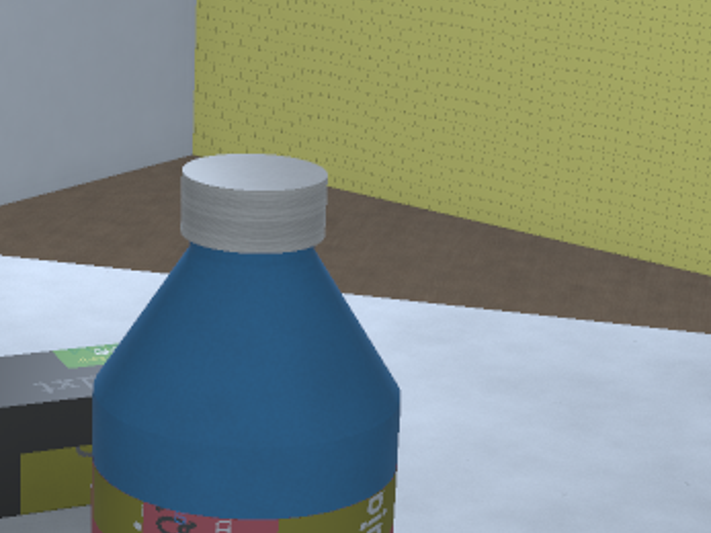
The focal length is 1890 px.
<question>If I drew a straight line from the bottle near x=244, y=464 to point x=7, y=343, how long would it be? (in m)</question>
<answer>0.381 meters</answer>
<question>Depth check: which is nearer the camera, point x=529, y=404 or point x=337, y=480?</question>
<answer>point x=337, y=480</answer>
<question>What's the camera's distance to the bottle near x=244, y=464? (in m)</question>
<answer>0.373 meters</answer>
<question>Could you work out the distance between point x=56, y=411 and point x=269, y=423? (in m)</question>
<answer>0.222 meters</answer>
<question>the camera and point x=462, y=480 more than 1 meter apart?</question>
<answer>no</answer>
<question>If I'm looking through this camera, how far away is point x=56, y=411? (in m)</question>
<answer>0.582 meters</answer>
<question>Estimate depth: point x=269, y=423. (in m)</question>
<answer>0.374 meters</answer>
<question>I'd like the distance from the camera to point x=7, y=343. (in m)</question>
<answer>0.736 meters</answer>
